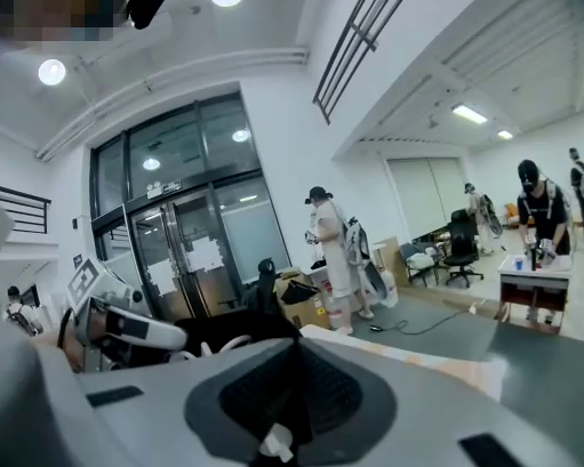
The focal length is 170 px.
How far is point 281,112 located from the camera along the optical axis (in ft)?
9.392

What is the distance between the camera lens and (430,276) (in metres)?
2.587

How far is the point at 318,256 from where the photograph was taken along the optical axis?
2424 mm

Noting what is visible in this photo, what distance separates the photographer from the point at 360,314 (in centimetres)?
190.5

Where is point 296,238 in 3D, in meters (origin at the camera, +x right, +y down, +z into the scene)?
(0.070, 0.070, 2.659)

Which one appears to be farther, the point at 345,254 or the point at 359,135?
the point at 359,135

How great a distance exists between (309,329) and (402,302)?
189.3 cm

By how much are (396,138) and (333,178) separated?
1817mm

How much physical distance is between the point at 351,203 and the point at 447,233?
7.161 ft

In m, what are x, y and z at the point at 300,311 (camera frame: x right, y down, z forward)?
(0.086, 0.865, 1.799)

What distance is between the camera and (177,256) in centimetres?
250.3

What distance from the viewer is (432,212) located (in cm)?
338.2

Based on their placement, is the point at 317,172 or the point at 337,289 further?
the point at 317,172

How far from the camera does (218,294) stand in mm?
2575

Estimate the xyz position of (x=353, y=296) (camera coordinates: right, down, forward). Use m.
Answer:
(0.795, 0.801, 2.044)

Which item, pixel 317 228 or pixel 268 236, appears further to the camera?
pixel 268 236

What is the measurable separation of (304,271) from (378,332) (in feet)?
3.848

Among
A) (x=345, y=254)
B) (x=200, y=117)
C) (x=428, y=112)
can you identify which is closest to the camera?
(x=345, y=254)

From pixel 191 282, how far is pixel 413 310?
3.159 metres

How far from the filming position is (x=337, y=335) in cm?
56.0

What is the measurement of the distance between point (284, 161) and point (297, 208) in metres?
0.822

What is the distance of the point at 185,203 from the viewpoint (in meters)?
2.637

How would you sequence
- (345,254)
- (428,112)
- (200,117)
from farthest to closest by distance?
1. (200,117)
2. (428,112)
3. (345,254)
